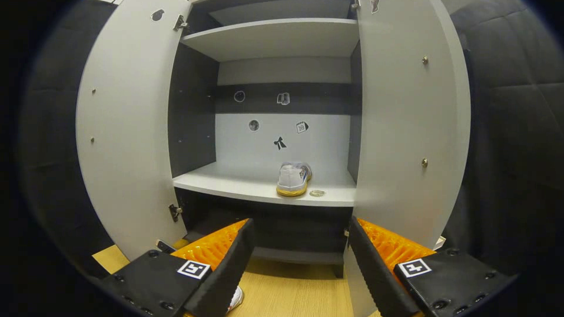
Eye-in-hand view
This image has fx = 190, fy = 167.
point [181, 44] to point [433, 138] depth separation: 274 mm.
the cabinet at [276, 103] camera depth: 619 mm.
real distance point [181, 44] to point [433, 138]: 611 mm.
